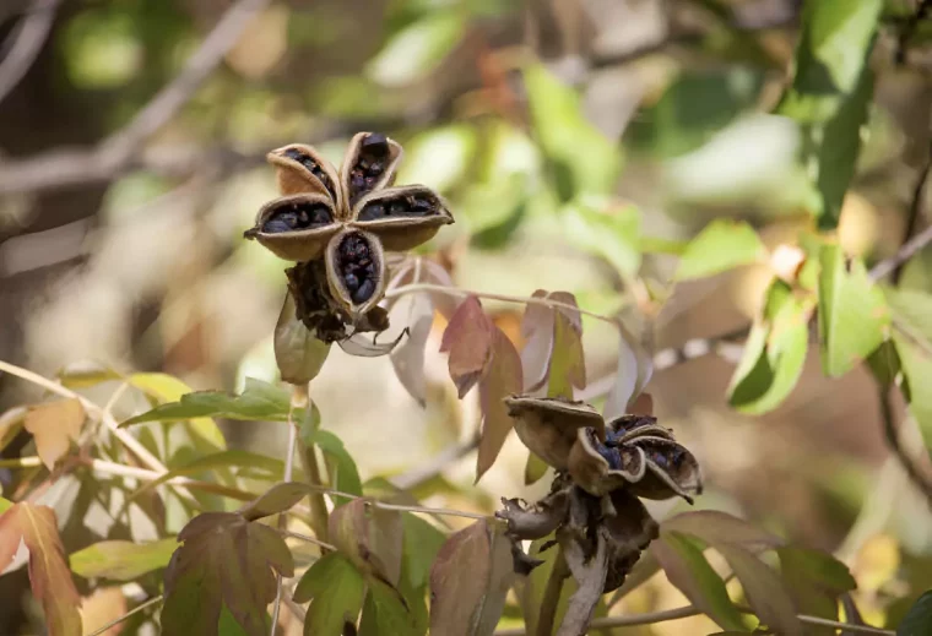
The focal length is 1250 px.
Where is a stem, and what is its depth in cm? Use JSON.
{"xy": [312, 468], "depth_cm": 41.6}
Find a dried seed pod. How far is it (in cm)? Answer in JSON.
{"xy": [634, 461], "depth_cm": 34.1}
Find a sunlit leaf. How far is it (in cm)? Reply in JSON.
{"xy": [225, 406], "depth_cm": 38.7}
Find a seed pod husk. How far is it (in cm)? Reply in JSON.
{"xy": [401, 216], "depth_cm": 38.0}
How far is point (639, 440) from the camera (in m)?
0.347
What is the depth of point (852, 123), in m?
0.512
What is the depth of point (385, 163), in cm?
40.2
